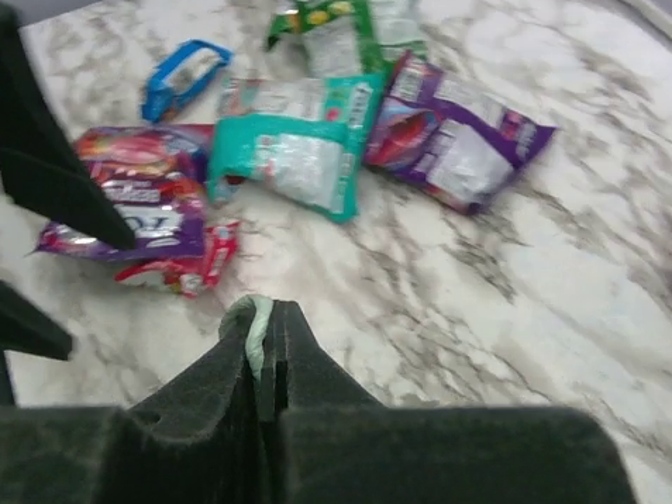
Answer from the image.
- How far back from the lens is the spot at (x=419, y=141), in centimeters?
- Around 46.8 centimeters.
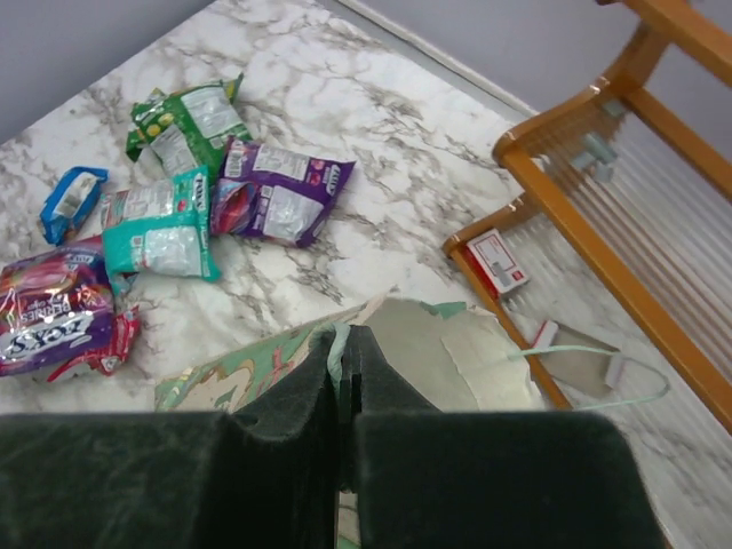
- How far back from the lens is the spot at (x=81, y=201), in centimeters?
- Around 56.1 centimeters.
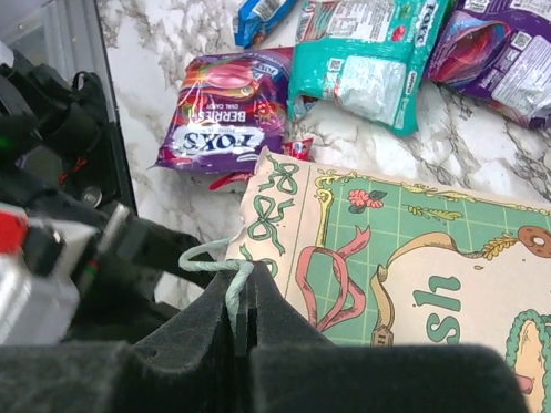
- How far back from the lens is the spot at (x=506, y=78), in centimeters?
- Around 37.2 centimeters.
